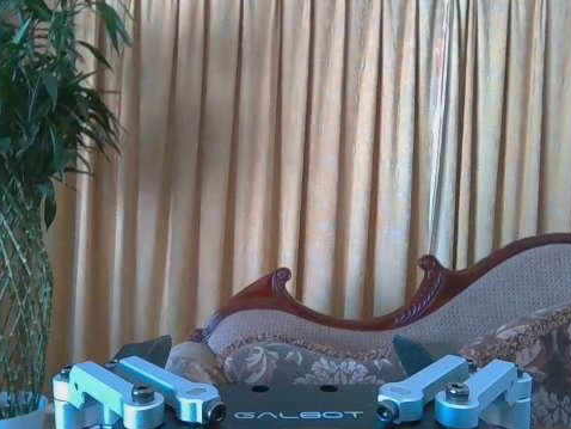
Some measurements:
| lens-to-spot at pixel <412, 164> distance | 2.36 metres. |
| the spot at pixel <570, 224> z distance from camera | 2.36 metres. |
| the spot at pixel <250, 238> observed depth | 2.38 metres. |
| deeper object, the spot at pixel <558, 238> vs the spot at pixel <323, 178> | The spot at pixel <323, 178>. |
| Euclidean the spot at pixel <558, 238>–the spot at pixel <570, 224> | 0.66 metres. |
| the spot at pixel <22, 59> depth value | 1.60 metres. |
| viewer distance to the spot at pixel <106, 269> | 2.37 metres. |
